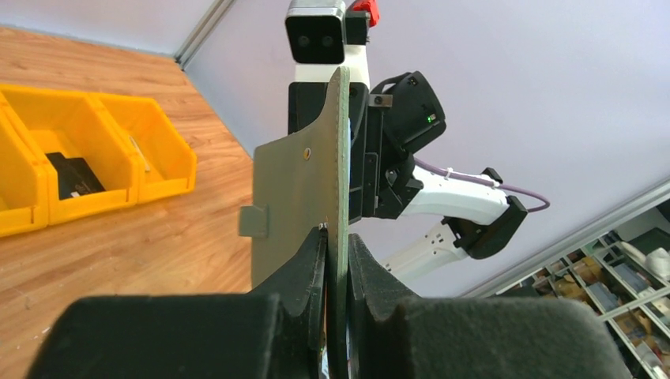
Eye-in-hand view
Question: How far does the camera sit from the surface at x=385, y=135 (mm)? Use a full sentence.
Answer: The range from the camera to the surface at x=385, y=135 is 329 mm.

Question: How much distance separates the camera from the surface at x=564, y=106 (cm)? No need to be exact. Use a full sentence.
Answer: Relative to the camera, the surface at x=564, y=106 sits at a depth of 74 cm.

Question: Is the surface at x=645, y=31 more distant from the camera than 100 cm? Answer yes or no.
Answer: no

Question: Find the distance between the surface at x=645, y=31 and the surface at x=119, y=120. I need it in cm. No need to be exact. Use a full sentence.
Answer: A straight line from the surface at x=645, y=31 to the surface at x=119, y=120 would be 101 cm long.

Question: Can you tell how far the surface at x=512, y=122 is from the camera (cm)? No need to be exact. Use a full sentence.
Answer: The surface at x=512, y=122 sits 78 cm from the camera.

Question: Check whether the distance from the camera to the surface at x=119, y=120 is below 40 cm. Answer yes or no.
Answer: no

